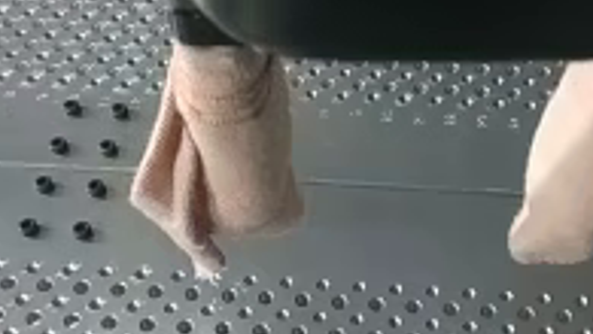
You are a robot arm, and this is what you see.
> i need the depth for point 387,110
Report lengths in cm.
58.8 centimeters
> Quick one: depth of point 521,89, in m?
0.593 meters
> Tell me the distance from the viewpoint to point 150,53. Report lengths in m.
0.630 meters
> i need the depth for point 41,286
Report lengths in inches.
20.6 inches
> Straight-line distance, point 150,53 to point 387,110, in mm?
167 millimeters
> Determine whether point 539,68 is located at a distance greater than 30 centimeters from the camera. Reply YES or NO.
YES
